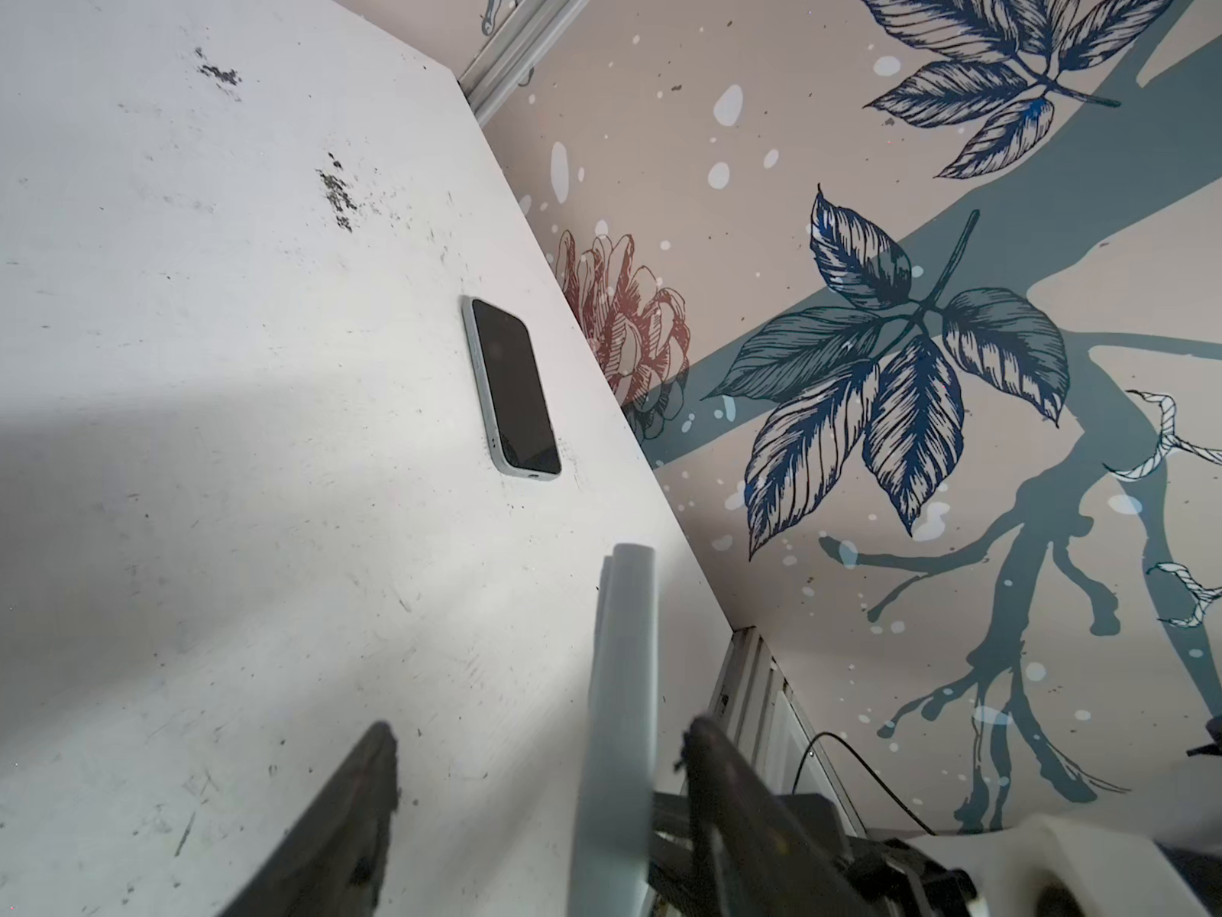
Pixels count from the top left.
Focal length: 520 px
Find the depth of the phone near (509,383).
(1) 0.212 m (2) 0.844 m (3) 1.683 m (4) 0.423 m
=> (4)
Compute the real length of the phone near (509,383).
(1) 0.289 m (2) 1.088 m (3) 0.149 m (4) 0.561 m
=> (3)
